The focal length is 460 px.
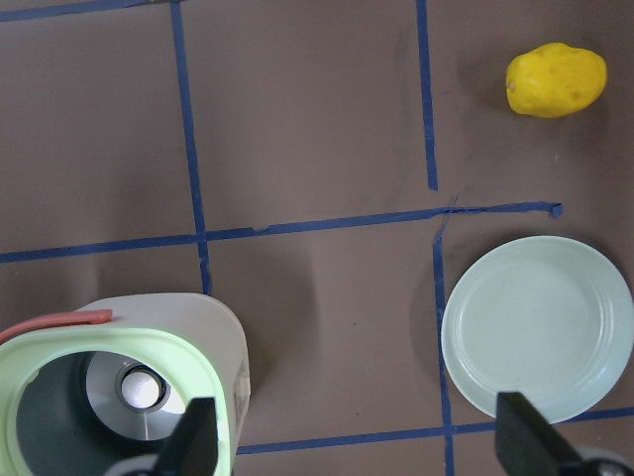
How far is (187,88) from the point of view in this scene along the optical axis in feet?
1.505

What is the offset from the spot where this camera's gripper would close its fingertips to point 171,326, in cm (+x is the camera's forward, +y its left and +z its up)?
(18.0, 12.3, -0.8)

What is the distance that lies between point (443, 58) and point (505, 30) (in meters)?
0.067

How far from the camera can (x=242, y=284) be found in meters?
0.479

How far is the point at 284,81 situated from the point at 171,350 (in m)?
0.280

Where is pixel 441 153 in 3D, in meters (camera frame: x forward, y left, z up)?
(0.465, -0.120, 0.083)

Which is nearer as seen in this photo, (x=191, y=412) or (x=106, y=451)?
(x=191, y=412)

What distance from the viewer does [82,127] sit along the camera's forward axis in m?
0.463

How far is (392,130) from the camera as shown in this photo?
46.2 cm

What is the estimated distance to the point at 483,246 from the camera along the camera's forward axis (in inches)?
18.70

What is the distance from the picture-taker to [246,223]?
472 millimetres

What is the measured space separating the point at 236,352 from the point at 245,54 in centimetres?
28.8

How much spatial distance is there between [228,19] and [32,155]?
0.798ft

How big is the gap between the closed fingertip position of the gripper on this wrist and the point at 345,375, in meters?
0.342

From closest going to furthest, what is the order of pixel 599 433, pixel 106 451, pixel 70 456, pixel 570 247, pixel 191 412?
1. pixel 191 412
2. pixel 70 456
3. pixel 106 451
4. pixel 570 247
5. pixel 599 433

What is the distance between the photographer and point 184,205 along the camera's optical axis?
472mm

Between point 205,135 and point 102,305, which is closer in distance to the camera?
point 102,305

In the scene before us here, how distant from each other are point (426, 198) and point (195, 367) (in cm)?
27.7

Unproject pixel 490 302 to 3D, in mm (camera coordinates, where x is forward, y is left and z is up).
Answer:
(472, -173, -70)

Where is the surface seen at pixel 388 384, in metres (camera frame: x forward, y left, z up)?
(0.490, -0.070, -0.160)

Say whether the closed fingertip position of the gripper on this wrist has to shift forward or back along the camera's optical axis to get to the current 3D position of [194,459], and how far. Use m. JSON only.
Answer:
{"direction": "back", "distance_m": 0.040}

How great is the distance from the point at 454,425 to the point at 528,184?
26.8 cm

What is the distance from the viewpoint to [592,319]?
1.553ft

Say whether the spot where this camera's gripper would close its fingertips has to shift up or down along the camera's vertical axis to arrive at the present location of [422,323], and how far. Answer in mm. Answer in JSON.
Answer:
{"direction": "down", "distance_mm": 34}

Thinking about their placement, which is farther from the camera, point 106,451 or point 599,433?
point 599,433

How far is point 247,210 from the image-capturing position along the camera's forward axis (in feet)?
1.545

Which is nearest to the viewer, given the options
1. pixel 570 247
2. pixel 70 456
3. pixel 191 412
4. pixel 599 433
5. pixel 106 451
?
pixel 191 412
